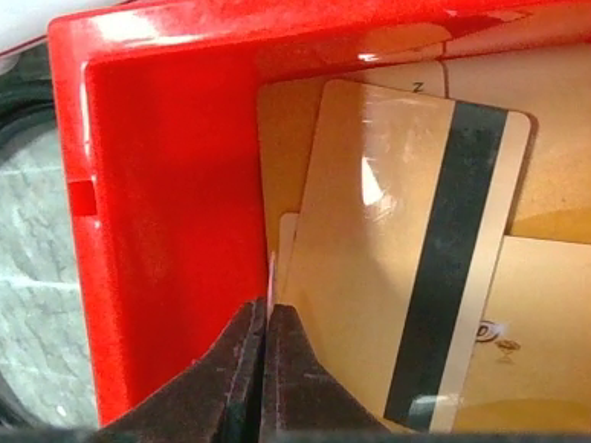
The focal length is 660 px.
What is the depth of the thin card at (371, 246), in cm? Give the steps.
Physical size ~ 5.2 cm
Endpoints: (297, 228), (490, 276)
Apparent size = sqrt((490 - 297)**2 + (276 - 228)**2) = 199 px
Distance = focal length * physical size / apparent size = 660 * 5.2 / 199 = 17.2 cm
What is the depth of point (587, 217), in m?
0.153
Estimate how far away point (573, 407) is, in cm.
16.0
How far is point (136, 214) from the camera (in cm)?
13.9
